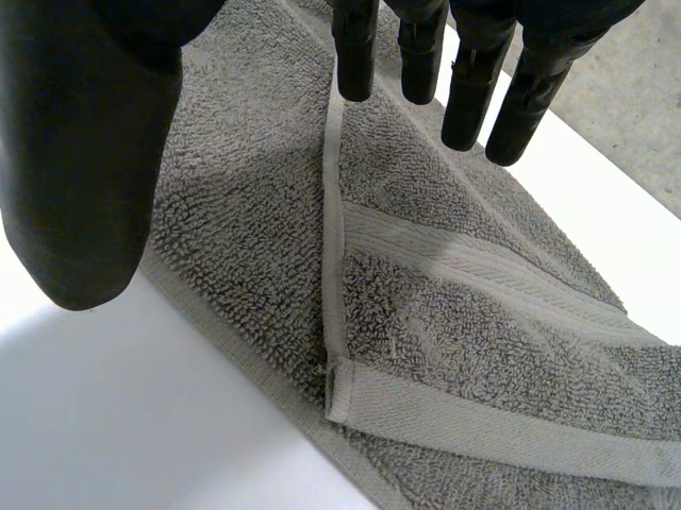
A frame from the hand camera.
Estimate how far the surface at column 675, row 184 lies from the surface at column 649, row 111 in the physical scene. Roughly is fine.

11 centimeters

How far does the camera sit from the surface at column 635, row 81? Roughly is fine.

56 centimeters

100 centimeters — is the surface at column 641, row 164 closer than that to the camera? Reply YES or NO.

YES

